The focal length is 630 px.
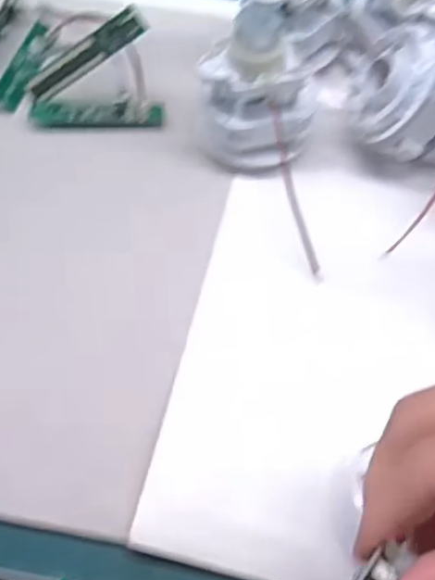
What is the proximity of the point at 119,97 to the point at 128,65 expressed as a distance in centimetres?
2.1

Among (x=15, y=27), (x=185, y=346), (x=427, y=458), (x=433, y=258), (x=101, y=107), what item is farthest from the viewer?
(x=15, y=27)

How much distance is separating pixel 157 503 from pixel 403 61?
0.849 ft

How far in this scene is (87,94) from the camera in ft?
1.321

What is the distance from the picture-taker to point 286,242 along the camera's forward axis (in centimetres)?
35.1

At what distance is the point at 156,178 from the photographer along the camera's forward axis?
383mm

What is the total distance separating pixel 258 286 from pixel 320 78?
0.176m

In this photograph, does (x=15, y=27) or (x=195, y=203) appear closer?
(x=195, y=203)

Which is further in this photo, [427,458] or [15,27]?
[15,27]

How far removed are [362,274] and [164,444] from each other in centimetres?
14.0

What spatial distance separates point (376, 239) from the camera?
36.1 centimetres

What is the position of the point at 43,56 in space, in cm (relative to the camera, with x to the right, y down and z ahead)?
(-11.9, -16.0, 42.7)

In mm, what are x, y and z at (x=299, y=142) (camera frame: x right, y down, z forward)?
(48, -87, 367)

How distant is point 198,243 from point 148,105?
104 millimetres

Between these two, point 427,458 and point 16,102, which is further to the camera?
point 16,102

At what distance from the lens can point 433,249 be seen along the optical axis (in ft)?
1.168

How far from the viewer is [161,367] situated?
0.316m

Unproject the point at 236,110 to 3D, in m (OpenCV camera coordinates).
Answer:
(0.011, -0.101, 0.352)

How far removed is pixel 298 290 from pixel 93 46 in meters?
0.194

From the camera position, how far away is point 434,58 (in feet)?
1.087

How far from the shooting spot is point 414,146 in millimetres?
361

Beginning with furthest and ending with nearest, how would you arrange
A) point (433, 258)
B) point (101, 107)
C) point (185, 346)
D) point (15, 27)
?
point (15, 27) > point (101, 107) > point (433, 258) > point (185, 346)

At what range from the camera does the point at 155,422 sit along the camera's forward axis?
0.297 m
